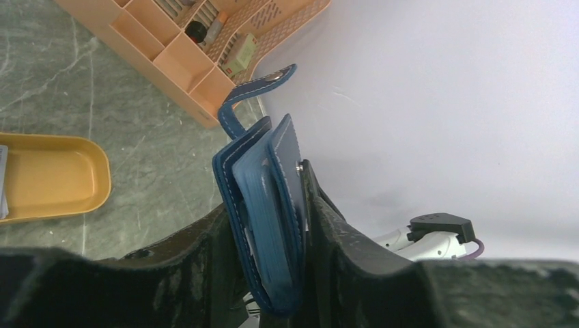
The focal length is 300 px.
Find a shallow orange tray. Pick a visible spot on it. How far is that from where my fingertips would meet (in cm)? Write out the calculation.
Where the fingertips would meet: at (276, 200), depth ≈ 14.9 cm
Shallow orange tray: at (57, 178), depth ≈ 39.2 cm
Ahead = object depth − fingertip depth = 39.2 − 14.9 = 24.3 cm
Right of the fingertips ≈ -30.6 cm
Down from the fingertips ≈ -0.1 cm
Straight-line distance = √(ahead² + right² + down²) = √(24.3² + (-30.6)² + (-0.1)²) = 39.1 cm
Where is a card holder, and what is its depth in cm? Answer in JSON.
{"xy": [256, 171], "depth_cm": 11.2}
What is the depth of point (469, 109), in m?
0.59
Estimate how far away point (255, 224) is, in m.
0.11
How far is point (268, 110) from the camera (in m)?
0.85
